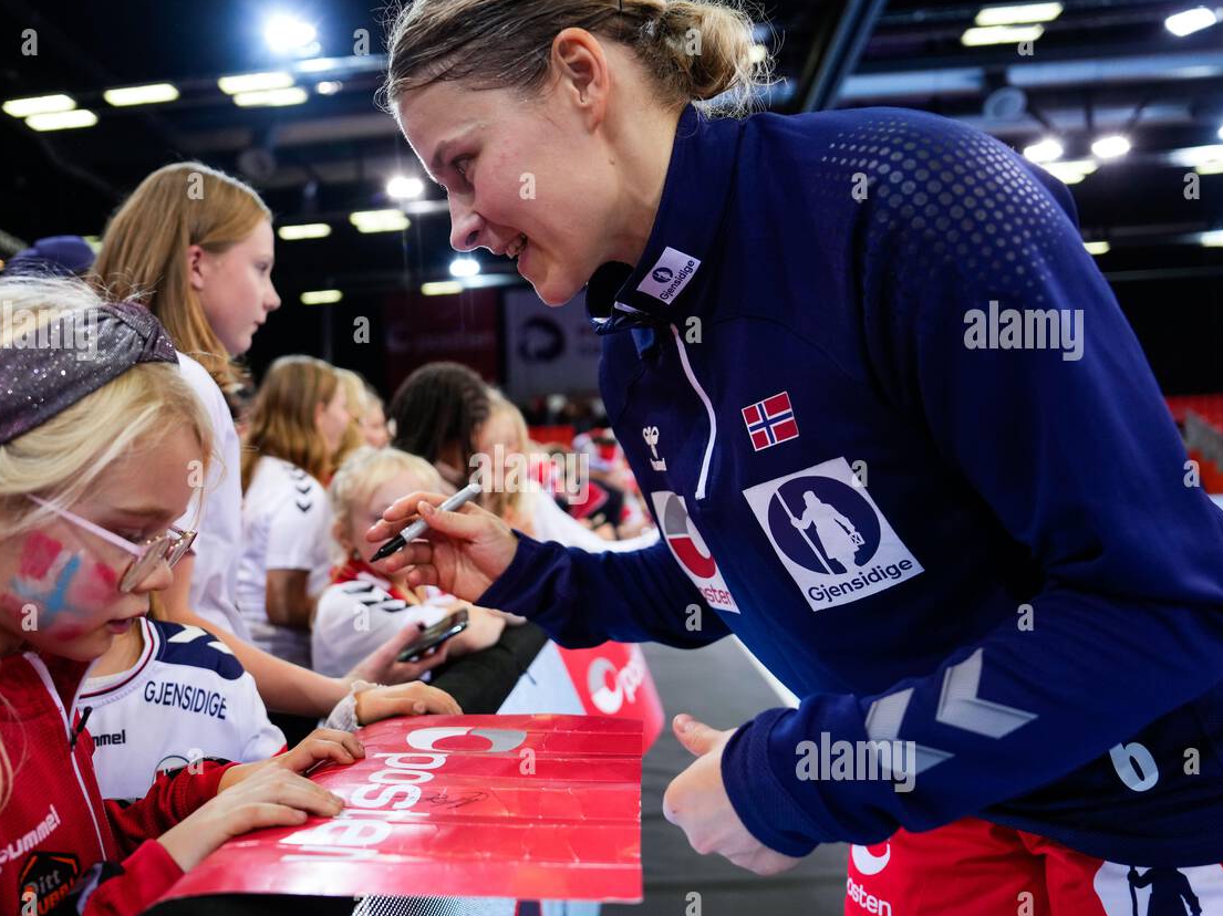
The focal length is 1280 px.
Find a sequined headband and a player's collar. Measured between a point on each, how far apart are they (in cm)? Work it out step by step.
Sequined headband: pixel (30, 384), depth ~ 81.2 cm
Player's collar: pixel (674, 233), depth ~ 81.6 cm
Offset in the image plane ~ 42.0 cm
Depth offset = 81.6 - 81.2 = 0.4 cm
Total distance = sqrt(offset in the image plane**2 + depth offset**2) = sqrt(42.0**2 + 0.4**2) = 42.0 cm
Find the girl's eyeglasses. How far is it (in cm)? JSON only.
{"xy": [141, 553], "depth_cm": 84.9}
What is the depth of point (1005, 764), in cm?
68.8
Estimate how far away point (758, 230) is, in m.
0.796
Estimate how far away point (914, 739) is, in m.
0.686
